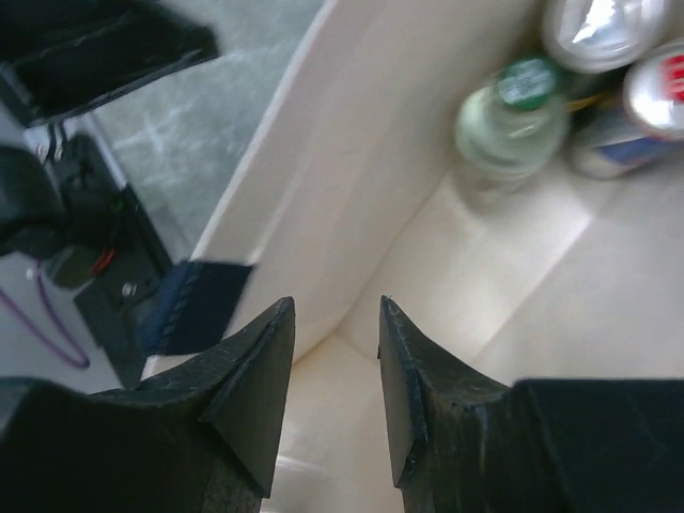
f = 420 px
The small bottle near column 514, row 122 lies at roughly 215 mm from the camera.
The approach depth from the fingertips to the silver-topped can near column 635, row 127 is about 118 mm.
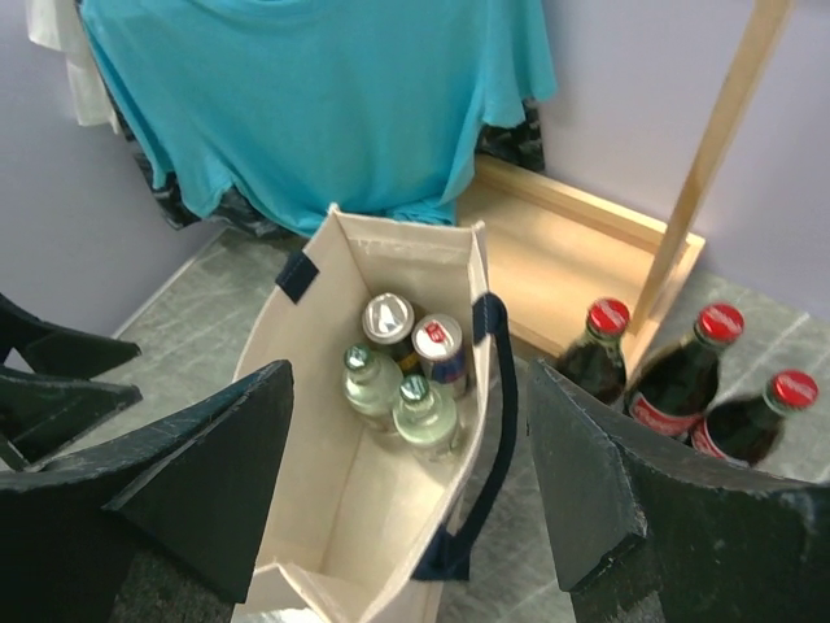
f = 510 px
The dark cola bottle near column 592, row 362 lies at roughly 400 mm from the camera.
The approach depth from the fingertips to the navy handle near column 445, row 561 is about 7 mm.
